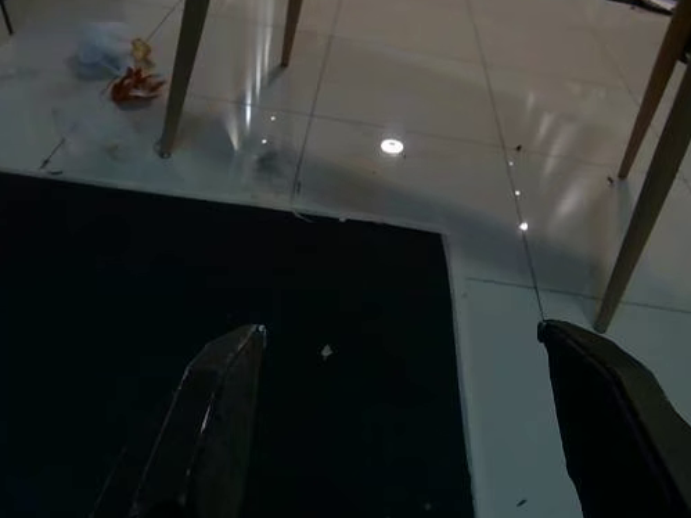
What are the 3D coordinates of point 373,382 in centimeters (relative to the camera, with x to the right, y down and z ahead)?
(4.6, 20.5, 93.2)

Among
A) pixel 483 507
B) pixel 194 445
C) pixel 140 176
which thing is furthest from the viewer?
pixel 140 176

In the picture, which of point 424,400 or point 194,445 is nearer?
point 194,445

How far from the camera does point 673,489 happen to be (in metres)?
0.066

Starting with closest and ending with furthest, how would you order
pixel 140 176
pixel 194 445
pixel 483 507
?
pixel 194 445 < pixel 483 507 < pixel 140 176

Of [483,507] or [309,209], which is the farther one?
[309,209]

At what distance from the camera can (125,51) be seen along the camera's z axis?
147.4 centimetres

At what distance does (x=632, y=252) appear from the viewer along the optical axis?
994 mm

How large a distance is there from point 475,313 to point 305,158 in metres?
0.557

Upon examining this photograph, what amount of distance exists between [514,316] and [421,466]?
375mm

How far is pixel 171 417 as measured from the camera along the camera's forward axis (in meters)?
0.078

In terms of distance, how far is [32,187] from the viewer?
1.129m

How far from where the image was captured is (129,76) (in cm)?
141.0

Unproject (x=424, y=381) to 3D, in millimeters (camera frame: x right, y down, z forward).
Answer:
(134, 207, 950)

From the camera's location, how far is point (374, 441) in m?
0.865

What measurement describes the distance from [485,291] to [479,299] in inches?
1.10

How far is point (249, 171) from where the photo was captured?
1.277m

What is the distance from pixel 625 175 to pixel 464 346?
819 millimetres

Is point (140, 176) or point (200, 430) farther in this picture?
point (140, 176)

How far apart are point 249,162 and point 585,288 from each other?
787 millimetres

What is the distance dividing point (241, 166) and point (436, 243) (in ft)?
1.547

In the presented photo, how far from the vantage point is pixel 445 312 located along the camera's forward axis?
1.063m

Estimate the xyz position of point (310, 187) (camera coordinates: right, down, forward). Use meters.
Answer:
(-0.077, -0.160, 1.269)
